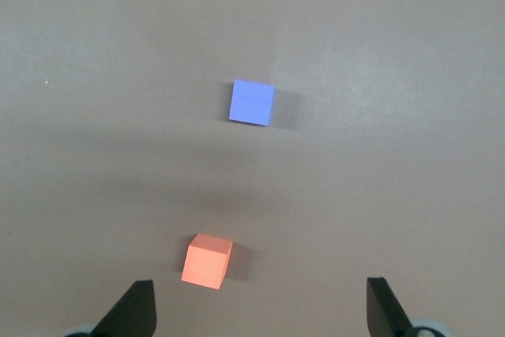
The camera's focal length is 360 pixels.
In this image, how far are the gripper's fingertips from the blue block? 39.8cm
